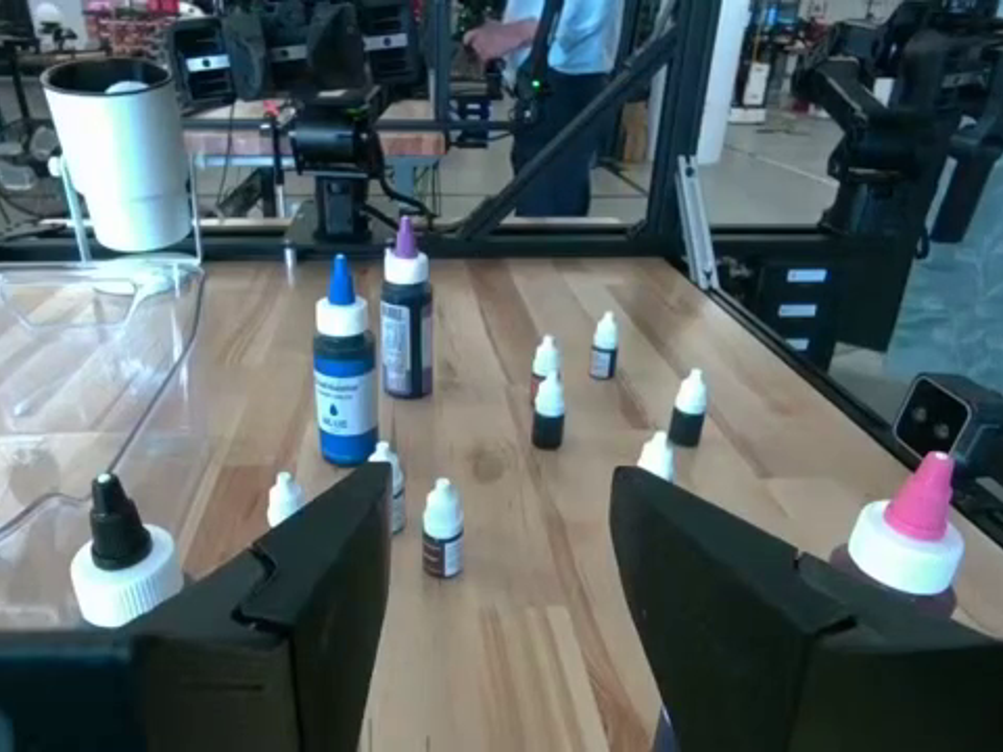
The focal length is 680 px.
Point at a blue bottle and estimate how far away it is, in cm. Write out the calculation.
Location: (343, 343)
Edges: (345, 260), (345, 464)
Size in the image = 464 − 260 = 204 px
True size ≈ 11.6 cm
Distance = focal length × true size ÷ size in the image = 680 × 11.6 ÷ 204 = 38.7 cm
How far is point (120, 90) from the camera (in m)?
0.578
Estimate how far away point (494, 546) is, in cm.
32.9
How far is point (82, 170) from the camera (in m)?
0.596
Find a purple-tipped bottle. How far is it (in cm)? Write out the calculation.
Location: (408, 293)
Edges: (406, 218), (406, 397)
Size in the image = 397 − 218 = 179 px
True size ≈ 11.9 cm
Distance = focal length × true size ÷ size in the image = 680 × 11.9 ÷ 179 = 45.2 cm
